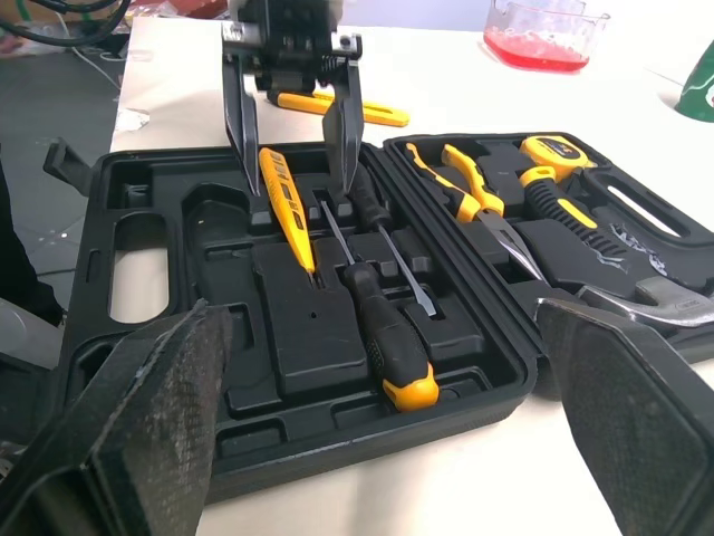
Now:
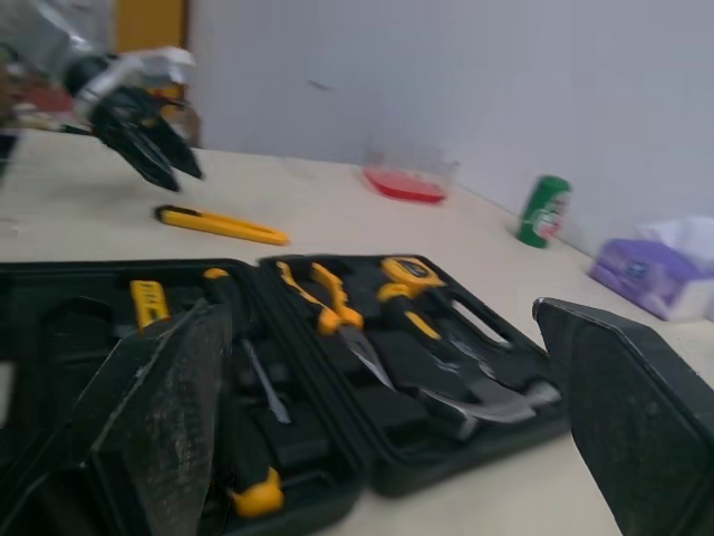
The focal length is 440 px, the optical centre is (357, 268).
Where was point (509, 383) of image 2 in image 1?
[687, 282]
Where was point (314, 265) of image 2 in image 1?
[446, 146]
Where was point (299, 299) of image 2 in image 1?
[434, 184]
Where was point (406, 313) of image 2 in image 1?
[556, 199]
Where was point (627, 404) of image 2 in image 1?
on the gripper
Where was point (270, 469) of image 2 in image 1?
[428, 365]
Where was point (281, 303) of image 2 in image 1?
[415, 188]
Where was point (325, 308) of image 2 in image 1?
[463, 194]
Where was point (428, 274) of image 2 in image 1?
[578, 154]
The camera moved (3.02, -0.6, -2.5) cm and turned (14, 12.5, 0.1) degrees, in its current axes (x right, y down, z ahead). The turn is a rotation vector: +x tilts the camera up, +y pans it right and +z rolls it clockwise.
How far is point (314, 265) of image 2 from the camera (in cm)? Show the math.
Match in image 1: (446, 146)
Lens distortion: small
Corrected for the turn = (446, 146) rotated by (-14, -12.5, -0.1) degrees = (347, 258)
Parallax in x = 347 - 314 = 33 px
Pixels from centre = 347 - 357 = -10 px
Depth = (focal length * move right - pixels from centre * move ahead) / parallax = (440 * 3.02 - (-10) * (-2.5)) / 33 = (1328.8 - 25) / 33 = 1303.8 / 33 = 39.5 cm
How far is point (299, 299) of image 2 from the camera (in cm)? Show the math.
Match in image 1: (434, 184)
Lens distortion: small
Corrected for the turn = (434, 184) rotated by (-14, -12.5, -0.1) degrees = (336, 293)
Parallax in x = 336 - 299 = 37 px
Pixels from centre = 336 - 357 = -21 px
Depth = (focal length * move right - pixels from centre * move ahead) / parallax = (440 * 3.02 - (-21) * (-2.5)) / 37 = (1328.8 - 52.5) / 37 = 1276.3 / 37 = 34.5 cm
